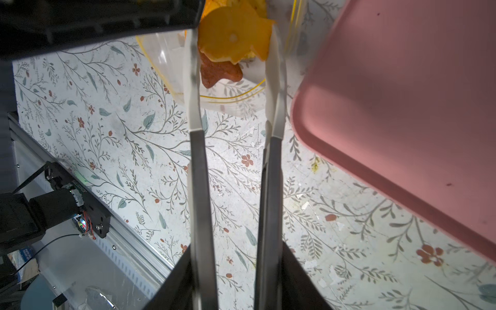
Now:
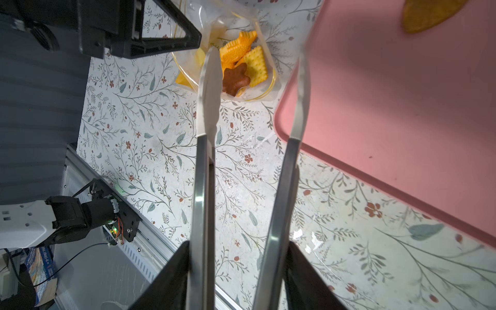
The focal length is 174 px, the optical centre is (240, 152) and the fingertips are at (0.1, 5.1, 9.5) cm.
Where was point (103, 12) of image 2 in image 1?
out of view
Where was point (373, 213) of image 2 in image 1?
[429, 259]
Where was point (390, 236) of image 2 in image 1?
[447, 290]
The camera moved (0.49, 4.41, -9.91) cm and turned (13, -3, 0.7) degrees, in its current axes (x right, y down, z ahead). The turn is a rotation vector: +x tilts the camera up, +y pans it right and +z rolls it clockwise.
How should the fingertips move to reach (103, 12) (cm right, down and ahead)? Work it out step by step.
In image 1: out of view, so can't triangulate
Depth ~ 12.3 cm
Right of the camera ~ -9.7 cm
Down from the camera ~ -9.3 cm
From the fingertips = (right, down, depth) - fingertips = (-9.7, -9.3, 12.3) - (0.1, 5.1, 9.5) = (-9.8, -14.4, 2.8) cm
Is that point where the fingertips would close? no
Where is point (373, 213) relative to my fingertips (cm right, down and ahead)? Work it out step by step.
In image 1: (429, 259)
Lens distortion: small
With the camera's turn undone = (429, 259) rotated by (-13, 3, -0.7) degrees = (495, 331)
Shift in x = 495 - 373 = 122 px
Pixels from centre = 495 - 240 = 255 px
Depth = (focal length * move right - pixels from centre * move ahead) / shift = (174 * 0.49 - 255 * (-9.91)) / 122 = (85.26 - (-2527.05)) / 122 = 2612.31 / 122 = 21.4 cm
Right of the camera ~ 16.5 cm
Down from the camera ~ 7.1 cm
From the fingertips = (right, down, depth) - fingertips = (16.5, 7.1, 21.4) - (0.1, 5.1, 9.5) = (16.4, 2.0, 11.9) cm
Is that point where the fingertips would close? no
